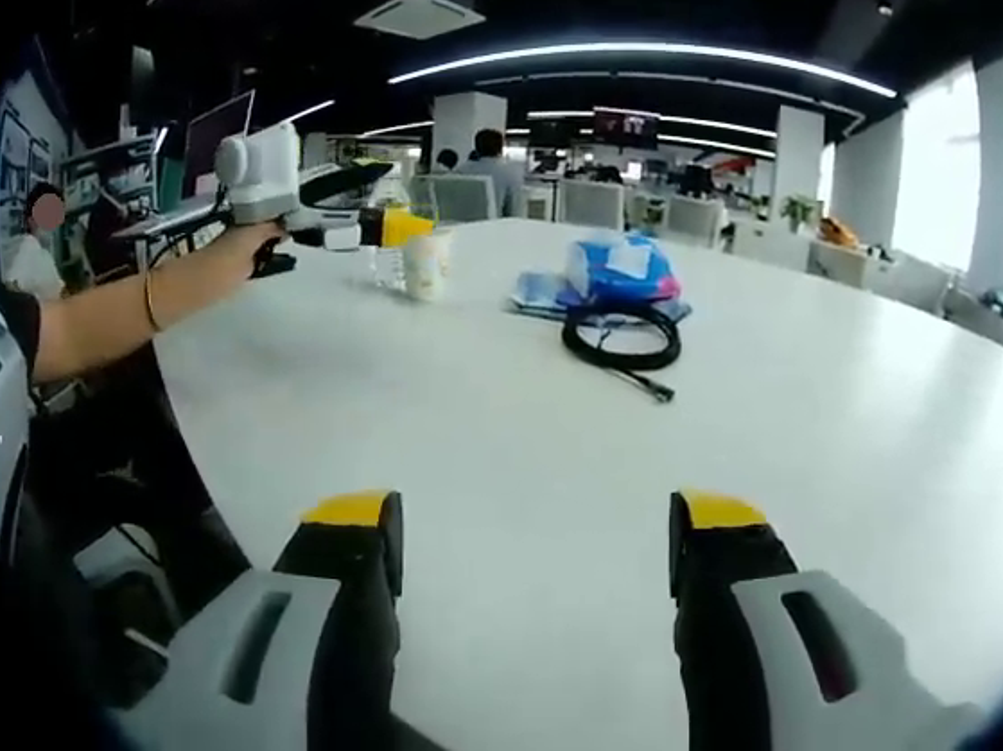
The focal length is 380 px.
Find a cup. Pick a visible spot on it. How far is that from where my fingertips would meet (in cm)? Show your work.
Where the fingertips would meet: pixel (556, 482), depth ≈ 12.8 cm
Cup: pixel (424, 253), depth ≈ 44.5 cm
Ahead = object depth - fingertip depth = 44.5 - 12.8 = 31.7 cm
Right of the fingertips ≈ -13.3 cm
Down from the fingertips ≈ -14.6 cm
Total distance = √(ahead² + right² + down²) = √(31.7² + (-13.3)² + (-14.6)²) = 37.3 cm
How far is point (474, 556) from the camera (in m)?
0.158
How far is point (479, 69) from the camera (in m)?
4.532
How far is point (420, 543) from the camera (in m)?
0.161
